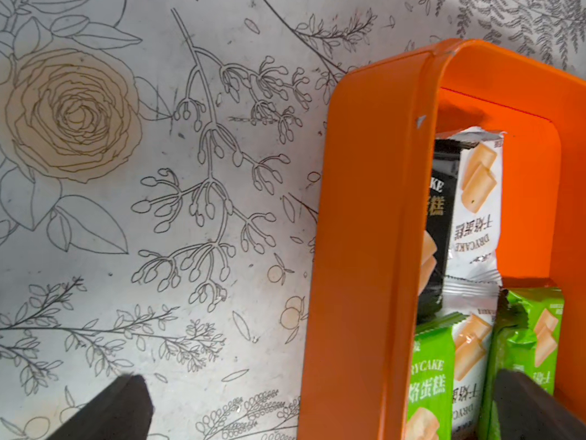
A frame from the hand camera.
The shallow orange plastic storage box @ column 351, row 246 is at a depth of 14.3 cm.
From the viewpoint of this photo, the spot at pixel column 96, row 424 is 8.2 cm away.
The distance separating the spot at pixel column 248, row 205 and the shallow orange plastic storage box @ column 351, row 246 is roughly 4.4 cm.
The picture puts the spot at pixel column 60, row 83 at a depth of 11.7 cm.
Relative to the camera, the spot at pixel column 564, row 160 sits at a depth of 24.0 cm.
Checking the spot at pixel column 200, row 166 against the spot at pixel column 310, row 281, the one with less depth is the spot at pixel column 200, row 166.
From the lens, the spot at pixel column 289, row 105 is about 15.3 cm away.
